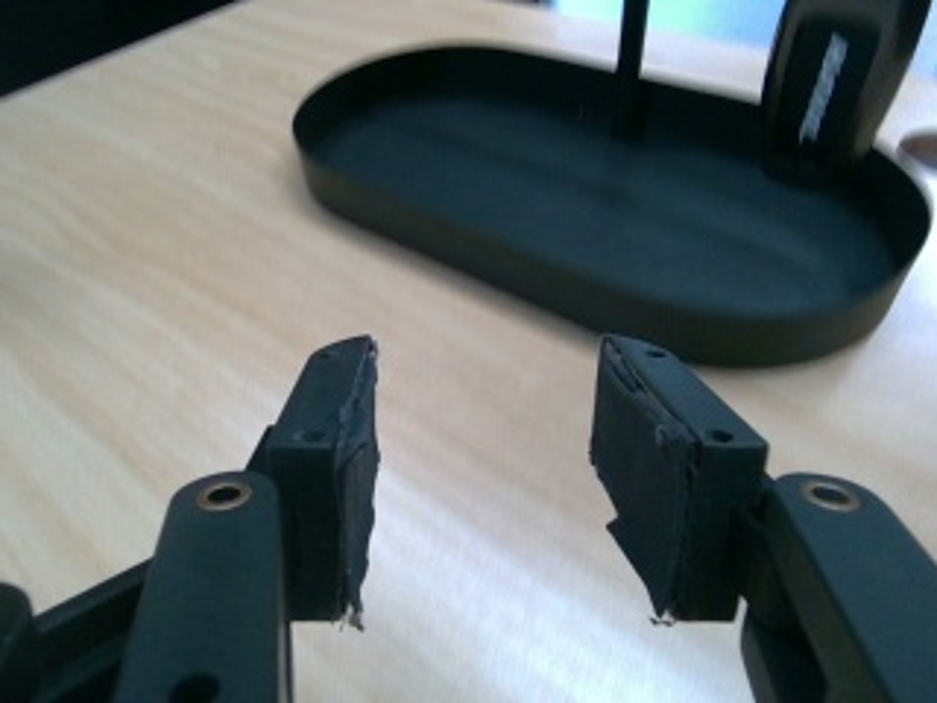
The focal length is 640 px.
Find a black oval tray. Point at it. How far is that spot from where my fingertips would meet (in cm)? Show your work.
Where the fingertips would meet: pixel (482, 388), depth ≈ 11.2 cm
Black oval tray: pixel (636, 227), depth ≈ 29.0 cm
Forward = object depth - fingertip depth = 29.0 - 11.2 = 17.8 cm
Right of the fingertips ≈ 8.5 cm
Down from the fingertips ≈ -6.3 cm
Total distance = √(forward² + right² + down²) = √(17.8² + 8.5² + (-6.3)²) = 20.7 cm
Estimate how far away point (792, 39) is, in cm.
26.7
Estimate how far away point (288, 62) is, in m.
0.460
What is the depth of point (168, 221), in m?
0.331
